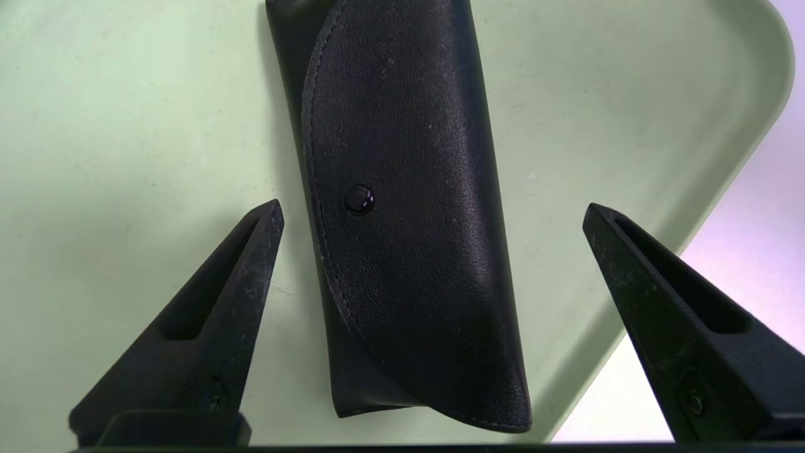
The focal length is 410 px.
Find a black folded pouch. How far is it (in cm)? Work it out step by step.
Location: (408, 207)
Opposite edges: (312, 230), (500, 198)
Apparent size = √((500 − 312)² + (230 − 198)²) = 191 px
True size ≈ 6.4 cm
Distance from the camera = focal length × true size ÷ apparent size = 410 × 6.4 ÷ 191 = 13.7 cm
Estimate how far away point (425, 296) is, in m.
0.13
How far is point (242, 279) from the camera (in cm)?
8.7
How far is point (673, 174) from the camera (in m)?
0.18
